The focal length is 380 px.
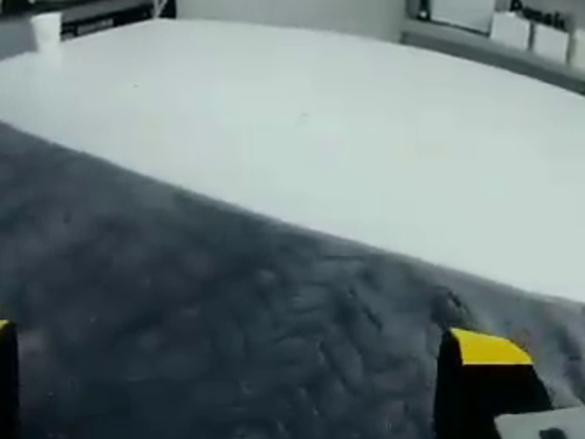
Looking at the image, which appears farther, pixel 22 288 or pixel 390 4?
pixel 390 4

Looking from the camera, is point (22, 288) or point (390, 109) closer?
point (22, 288)

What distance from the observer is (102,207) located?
230 millimetres

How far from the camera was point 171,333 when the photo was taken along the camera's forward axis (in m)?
0.16

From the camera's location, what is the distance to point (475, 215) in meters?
0.27

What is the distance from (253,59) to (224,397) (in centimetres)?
56.5

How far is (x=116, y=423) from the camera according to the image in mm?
122

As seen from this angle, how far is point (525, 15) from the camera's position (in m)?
1.88

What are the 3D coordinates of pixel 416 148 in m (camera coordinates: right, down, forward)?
(0.125, -0.066, 0.356)

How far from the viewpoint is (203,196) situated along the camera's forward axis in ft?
0.84

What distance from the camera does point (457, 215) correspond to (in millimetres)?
268

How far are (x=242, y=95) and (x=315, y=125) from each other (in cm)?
11.8

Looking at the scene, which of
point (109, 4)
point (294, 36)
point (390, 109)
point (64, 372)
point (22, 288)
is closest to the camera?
point (64, 372)

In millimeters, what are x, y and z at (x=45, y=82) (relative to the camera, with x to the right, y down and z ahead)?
(-373, -203, 455)

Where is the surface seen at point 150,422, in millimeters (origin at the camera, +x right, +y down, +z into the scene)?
(-51, 83, 126)

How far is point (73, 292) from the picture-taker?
6.70 inches

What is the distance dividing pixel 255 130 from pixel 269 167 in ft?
0.24

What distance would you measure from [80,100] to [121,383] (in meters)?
0.39

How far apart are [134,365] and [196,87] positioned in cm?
38.7

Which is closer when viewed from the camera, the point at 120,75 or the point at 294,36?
the point at 120,75

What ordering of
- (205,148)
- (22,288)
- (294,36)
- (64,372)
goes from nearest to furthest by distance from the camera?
(64,372), (22,288), (205,148), (294,36)

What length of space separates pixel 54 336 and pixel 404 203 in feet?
0.79

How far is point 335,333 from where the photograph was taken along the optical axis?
0.17 m
